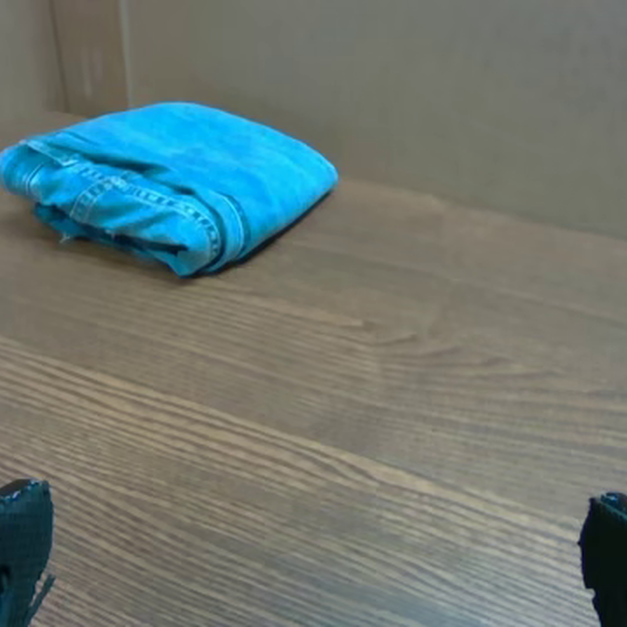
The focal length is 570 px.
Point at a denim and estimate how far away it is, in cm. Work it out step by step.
Location: (168, 180)
Endpoints: (33, 136), (291, 223)
Size in pixels = √((291 - 33)² + (223 - 136)²) = 272 px
Physical size ≈ 21.3 cm
Depth = focal length · physical size / size in pixels = 570 · 21.3 / 272 = 44.6 cm
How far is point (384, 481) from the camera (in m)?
0.299
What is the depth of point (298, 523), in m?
0.273
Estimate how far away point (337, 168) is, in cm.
62.7
